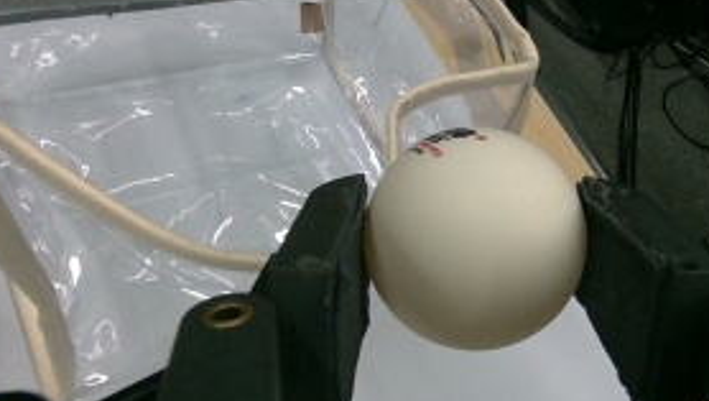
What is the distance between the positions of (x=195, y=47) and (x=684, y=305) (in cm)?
42.9

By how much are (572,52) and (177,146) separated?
1.374m

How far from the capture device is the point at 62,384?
0.914 feet

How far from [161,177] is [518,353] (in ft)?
0.864

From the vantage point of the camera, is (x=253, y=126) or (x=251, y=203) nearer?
(x=251, y=203)

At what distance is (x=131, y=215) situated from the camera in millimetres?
148

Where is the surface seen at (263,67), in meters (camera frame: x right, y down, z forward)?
(-0.069, -0.104, 0.445)

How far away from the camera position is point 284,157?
407mm

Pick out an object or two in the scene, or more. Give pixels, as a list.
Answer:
- smooth cream-white ball (475, 236)

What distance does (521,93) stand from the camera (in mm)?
219

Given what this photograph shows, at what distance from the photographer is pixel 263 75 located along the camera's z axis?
0.441 m

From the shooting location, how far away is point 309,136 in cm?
42.1

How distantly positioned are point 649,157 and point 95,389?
138.6 cm

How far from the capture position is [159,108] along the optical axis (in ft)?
1.345

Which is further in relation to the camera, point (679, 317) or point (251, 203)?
point (251, 203)

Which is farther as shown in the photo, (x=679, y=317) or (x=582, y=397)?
(x=582, y=397)

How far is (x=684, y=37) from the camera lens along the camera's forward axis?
160.2 centimetres

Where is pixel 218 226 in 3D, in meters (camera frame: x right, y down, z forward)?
(-0.086, 0.016, 0.372)
